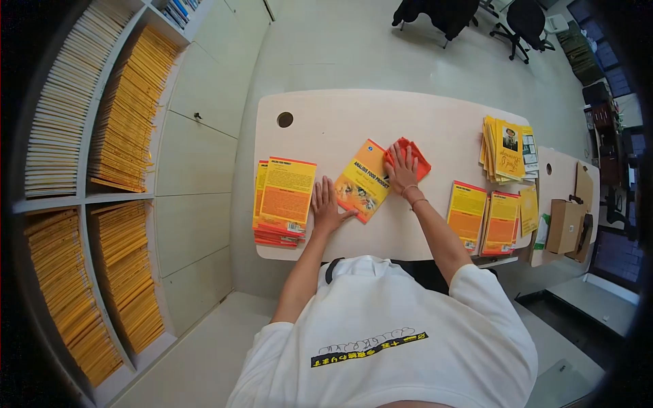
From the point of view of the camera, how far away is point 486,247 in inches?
25.17

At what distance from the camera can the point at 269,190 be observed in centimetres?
65.2

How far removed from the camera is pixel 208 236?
131.1 centimetres

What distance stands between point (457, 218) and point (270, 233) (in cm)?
65.7

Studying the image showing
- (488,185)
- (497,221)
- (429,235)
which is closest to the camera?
(429,235)

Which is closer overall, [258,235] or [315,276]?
[315,276]

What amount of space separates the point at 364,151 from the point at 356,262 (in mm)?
353

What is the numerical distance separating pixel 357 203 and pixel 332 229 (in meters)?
0.13

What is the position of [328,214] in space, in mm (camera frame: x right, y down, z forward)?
(-14, 36, 618)

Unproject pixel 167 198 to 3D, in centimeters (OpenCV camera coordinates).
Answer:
(-97.8, -2.5, 94.5)

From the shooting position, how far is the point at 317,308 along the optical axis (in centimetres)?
32.1

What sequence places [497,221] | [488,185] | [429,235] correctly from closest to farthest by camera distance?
[429,235], [497,221], [488,185]

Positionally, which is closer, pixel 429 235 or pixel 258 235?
pixel 429 235

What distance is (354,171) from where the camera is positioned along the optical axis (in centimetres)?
67.1

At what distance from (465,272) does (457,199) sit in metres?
0.42

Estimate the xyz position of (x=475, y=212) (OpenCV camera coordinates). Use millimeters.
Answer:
(529, 37, 642)

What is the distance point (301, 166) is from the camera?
636mm

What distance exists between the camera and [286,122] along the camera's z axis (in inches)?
26.63

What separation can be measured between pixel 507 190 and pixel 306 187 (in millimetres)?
811

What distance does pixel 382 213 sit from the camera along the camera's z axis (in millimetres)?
678

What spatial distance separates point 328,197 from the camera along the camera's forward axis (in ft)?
2.18

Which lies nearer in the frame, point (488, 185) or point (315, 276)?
point (315, 276)

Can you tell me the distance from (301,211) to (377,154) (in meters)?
0.31
